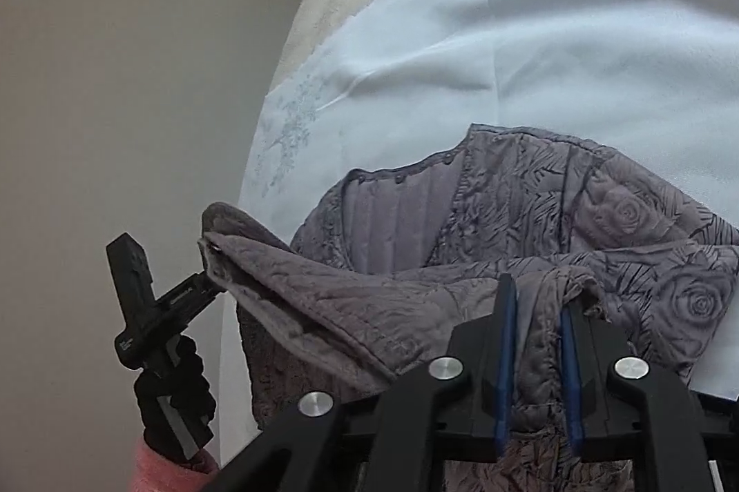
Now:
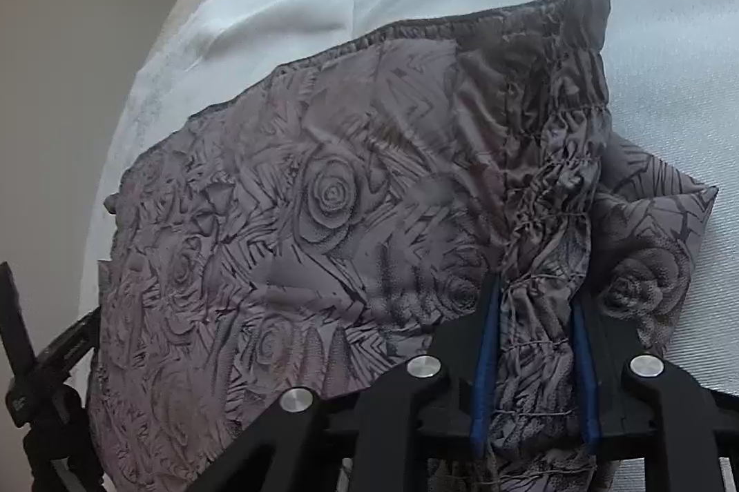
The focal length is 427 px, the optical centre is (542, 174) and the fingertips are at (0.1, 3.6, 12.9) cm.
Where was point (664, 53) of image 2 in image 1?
[724, 129]
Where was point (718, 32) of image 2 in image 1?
out of view
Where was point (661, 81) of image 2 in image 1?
[722, 151]
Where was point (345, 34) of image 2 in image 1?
[492, 95]
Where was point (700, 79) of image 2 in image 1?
out of view
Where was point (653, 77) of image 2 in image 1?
[716, 148]
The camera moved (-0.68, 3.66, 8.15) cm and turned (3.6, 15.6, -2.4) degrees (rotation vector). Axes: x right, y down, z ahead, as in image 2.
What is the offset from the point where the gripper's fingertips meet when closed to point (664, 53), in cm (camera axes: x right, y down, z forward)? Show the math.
In image 1: (724, 129)
Lens distortion: small
With the camera's turn undone = (724, 129) rotated by (-3.6, -15.6, 2.4) degrees = (599, 163)
Parallax in y = 163 − 53 = 110 px
Pixels from centre = 163 − 174 = -11 px
Depth = (focal length × move down − pixels from centre × move ahead) ÷ parallax = (427 × 3.66 − (-11) × 8.15) ÷ 110 = (1562.82 − (-89.65)) ÷ 110 = 1652.47 ÷ 110 = 15.0 cm
Right of the camera ≈ 4.5 cm
Down from the camera ≈ -4.5 cm
Offset = (right, down, depth) − fingertips = (4.5, -4.5, 15.0) − (0.1, 3.6, 12.9) = (4.4, -8.1, 2.1) cm
If I closed now, would that point be between the fingertips? no
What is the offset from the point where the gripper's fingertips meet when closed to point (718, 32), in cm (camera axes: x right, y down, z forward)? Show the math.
In image 1: out of view, so can't triangulate
Depth ≈ 14.2 cm
Right of the camera ≈ 6.5 cm
Down from the camera ≈ -5.3 cm
Offset = (right, down, depth) − fingertips = (6.5, -5.3, 14.2) − (0.1, 3.6, 12.9) = (6.4, -8.9, 1.3) cm
If I closed now, would that point be between the fingertips? no
